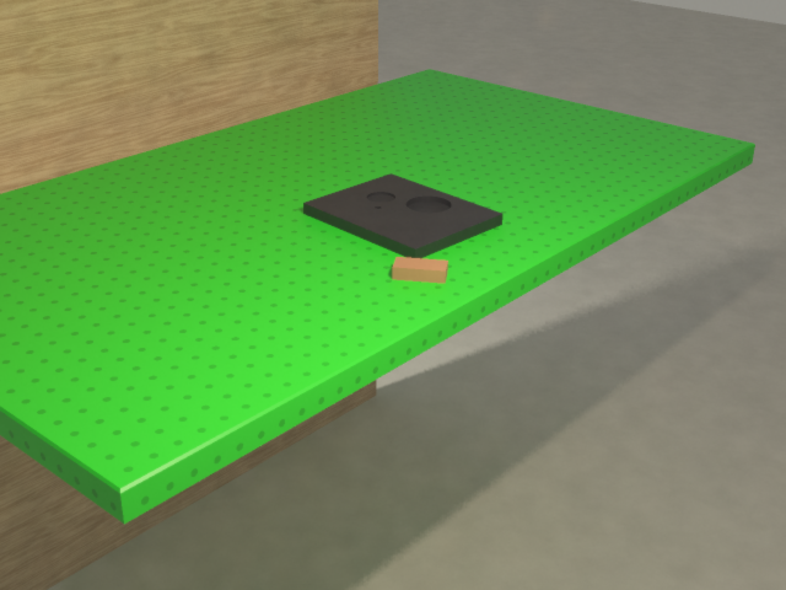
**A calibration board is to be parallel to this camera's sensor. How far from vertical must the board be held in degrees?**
27

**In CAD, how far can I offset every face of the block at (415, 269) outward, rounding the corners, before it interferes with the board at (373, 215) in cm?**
2.1

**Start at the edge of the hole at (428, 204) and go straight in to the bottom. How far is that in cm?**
0.6

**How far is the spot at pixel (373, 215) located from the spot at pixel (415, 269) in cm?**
13.8

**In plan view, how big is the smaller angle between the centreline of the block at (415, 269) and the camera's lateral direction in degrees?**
9

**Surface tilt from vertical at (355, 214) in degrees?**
90

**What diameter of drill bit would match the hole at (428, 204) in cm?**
5.0

